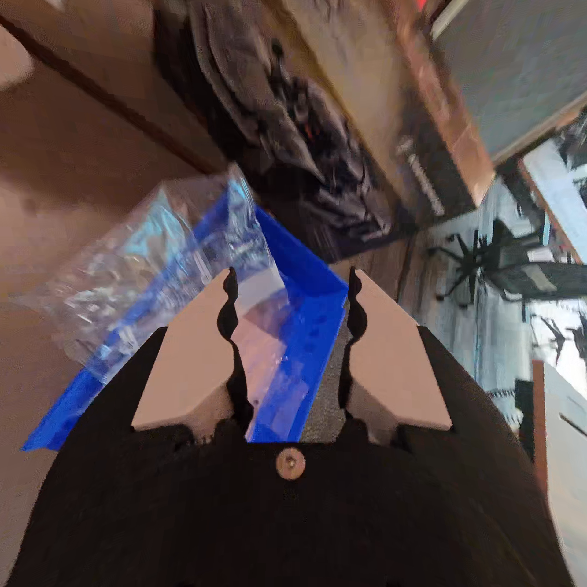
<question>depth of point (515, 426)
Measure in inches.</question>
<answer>Point (515, 426) sits about 83.4 inches away.</answer>
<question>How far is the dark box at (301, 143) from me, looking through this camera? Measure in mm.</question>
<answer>I'd estimate 293 millimeters.</answer>
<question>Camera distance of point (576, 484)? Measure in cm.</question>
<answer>It's about 93.5 centimeters away.</answer>
